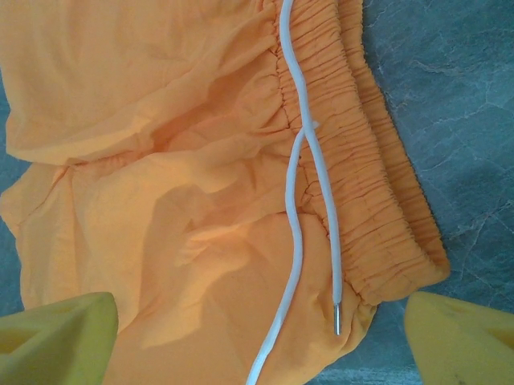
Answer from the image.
If the camera pans left, will the gathered waistband near (385, 201) drift toward the middle of the frame?
Answer: no
A curtain drawn across the picture starting from the left side would cover which first, the gathered waistband near (385, 201) or the white drawstring near (296, 233)?
Answer: the white drawstring
